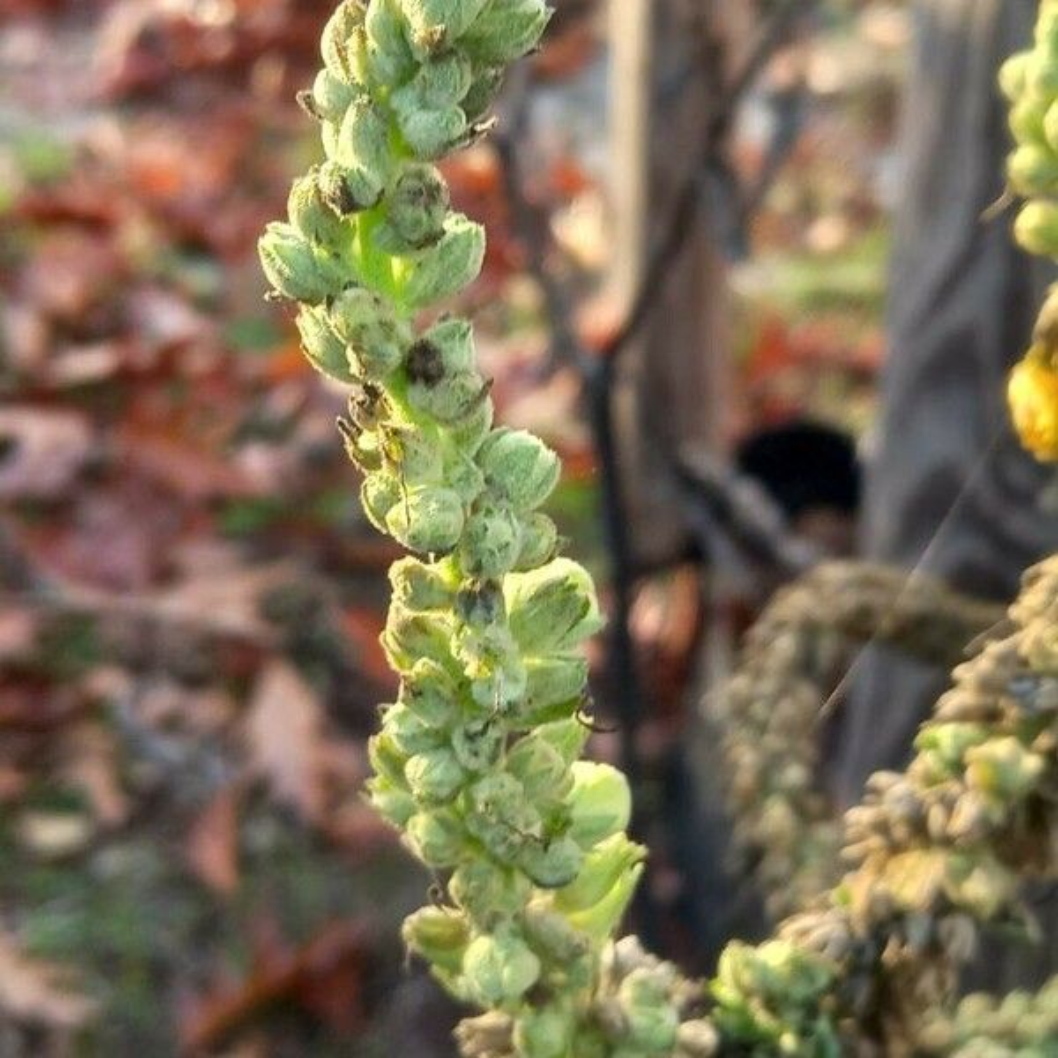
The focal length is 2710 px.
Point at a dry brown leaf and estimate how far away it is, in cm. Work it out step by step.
Pixel: (288, 737)
Endpoints: (272, 662), (307, 819)
Span in pixels = sqrt((307 - 272)**2 + (819 - 662)**2) = 161 px
Actual span ~ 8.0 cm
Distance = focal length * actual span / span in pixels = 2710 * 8.0 / 161 = 134.7 cm
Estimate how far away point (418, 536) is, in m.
0.519
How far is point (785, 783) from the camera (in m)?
0.711
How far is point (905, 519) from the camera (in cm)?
90.3
